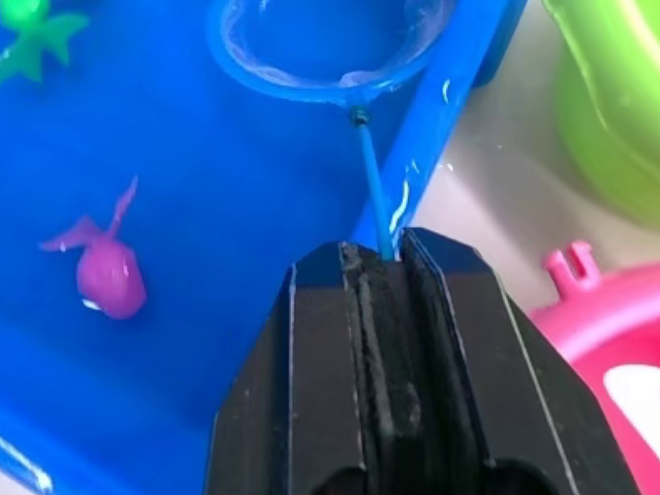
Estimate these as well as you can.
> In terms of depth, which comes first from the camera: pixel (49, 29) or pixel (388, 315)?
The nearer one is pixel (388, 315).
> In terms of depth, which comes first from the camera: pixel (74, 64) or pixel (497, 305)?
The nearer one is pixel (497, 305).
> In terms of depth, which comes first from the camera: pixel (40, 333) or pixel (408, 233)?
The nearer one is pixel (408, 233).
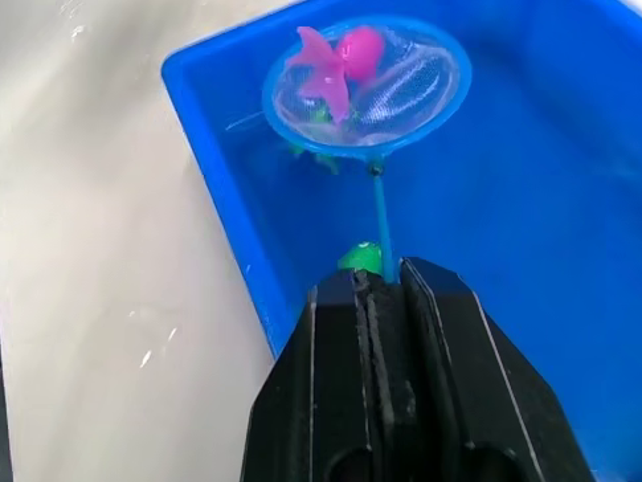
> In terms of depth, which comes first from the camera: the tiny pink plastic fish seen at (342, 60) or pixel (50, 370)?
The nearer one is the tiny pink plastic fish seen at (342, 60).
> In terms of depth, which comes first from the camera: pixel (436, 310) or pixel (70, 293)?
The nearer one is pixel (436, 310).
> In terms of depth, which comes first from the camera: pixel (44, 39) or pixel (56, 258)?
The nearer one is pixel (56, 258).
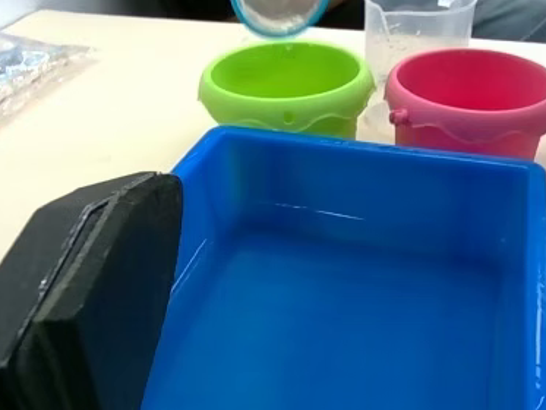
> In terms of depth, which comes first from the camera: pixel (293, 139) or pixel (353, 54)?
The nearer one is pixel (293, 139).
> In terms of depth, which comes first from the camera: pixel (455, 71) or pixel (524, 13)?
The nearer one is pixel (455, 71).
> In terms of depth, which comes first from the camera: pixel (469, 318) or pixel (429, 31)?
The nearer one is pixel (469, 318).
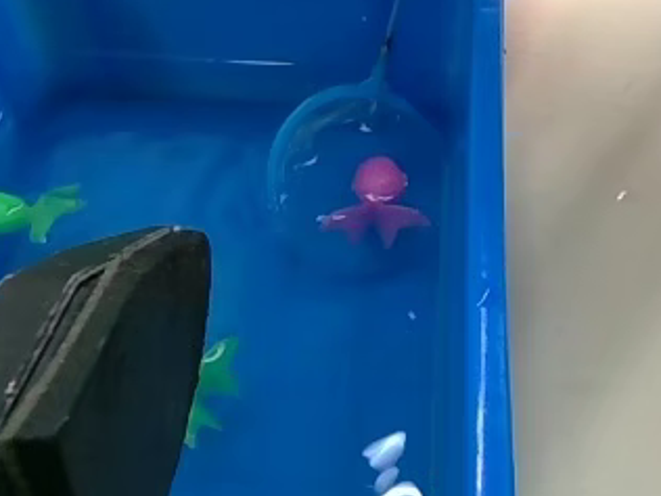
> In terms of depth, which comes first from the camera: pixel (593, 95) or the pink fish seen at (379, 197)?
The nearer one is the pink fish seen at (379, 197).
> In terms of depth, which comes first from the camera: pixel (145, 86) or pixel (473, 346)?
The nearer one is pixel (473, 346).
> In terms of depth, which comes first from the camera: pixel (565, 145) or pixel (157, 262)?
The nearer one is pixel (157, 262).
